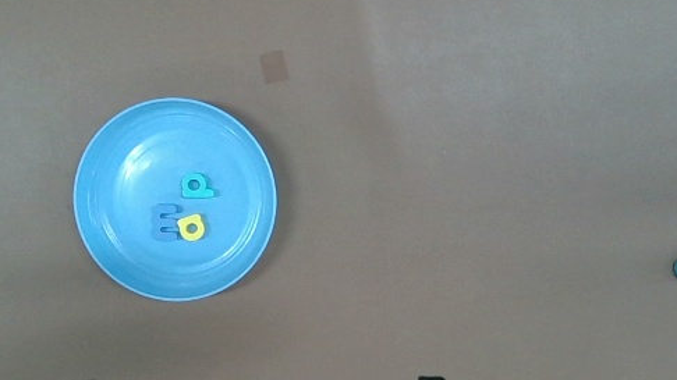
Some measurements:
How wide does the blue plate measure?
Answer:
19.7 cm
